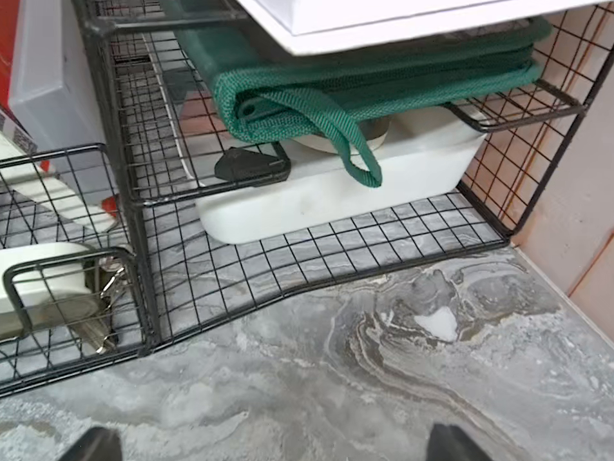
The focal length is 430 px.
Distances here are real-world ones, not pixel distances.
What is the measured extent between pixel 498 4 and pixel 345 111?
0.07 meters

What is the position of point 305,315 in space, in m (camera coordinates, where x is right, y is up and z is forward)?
(-0.002, -0.043, 0.242)

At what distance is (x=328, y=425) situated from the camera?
0.20 meters

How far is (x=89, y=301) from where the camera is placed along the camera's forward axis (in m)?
0.20

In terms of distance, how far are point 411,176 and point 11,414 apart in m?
0.24

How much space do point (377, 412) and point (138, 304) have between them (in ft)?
0.39

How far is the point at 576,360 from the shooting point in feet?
0.81

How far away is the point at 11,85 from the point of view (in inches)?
7.45

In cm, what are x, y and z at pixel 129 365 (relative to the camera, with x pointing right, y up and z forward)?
(-8.9, -6.2, 21.5)

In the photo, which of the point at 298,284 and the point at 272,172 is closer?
the point at 272,172

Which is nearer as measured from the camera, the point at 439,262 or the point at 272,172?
the point at 272,172

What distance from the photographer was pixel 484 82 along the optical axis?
0.724 ft

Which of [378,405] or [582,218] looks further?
[582,218]

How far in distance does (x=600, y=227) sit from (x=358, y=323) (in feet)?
0.52

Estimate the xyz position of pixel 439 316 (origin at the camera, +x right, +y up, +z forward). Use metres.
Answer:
(0.074, -0.045, 0.253)

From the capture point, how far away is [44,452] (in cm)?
18.4

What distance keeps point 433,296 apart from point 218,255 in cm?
13.1

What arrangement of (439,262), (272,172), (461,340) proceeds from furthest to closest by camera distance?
(439,262)
(461,340)
(272,172)

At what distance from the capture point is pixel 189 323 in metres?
0.23

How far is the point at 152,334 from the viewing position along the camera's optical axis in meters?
0.21

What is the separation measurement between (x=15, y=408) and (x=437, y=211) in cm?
26.4

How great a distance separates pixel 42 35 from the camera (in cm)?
21.1

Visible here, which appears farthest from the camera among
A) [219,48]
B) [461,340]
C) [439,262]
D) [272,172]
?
[439,262]
